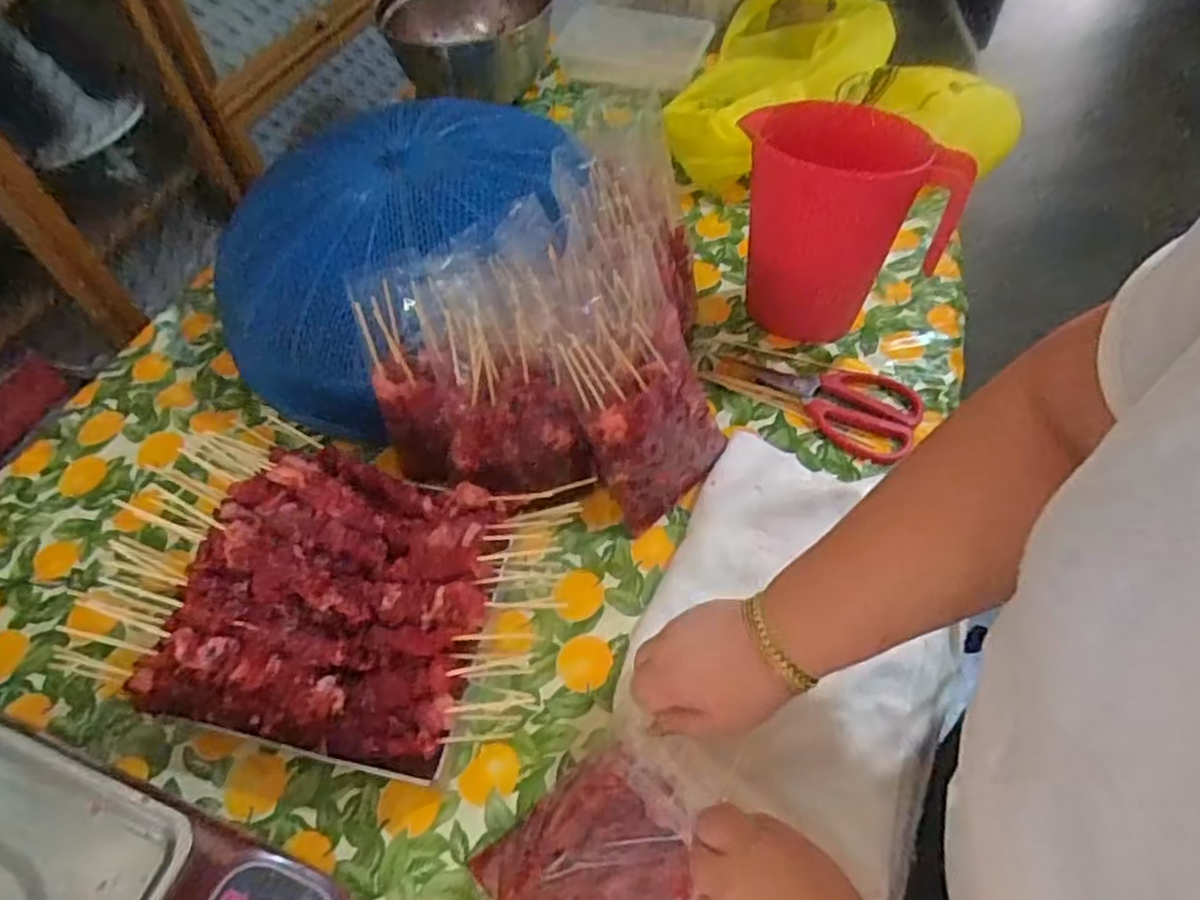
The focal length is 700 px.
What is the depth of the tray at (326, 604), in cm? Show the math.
Edges: (78, 607), (538, 701)
Actual span ≈ 38.5 cm
Apparent span = √((538 - 78)² + (701 - 607)²) = 470 px
Depth = focal length × actual span / apparent span = 700 × 38.5 / 470 = 57.3 cm
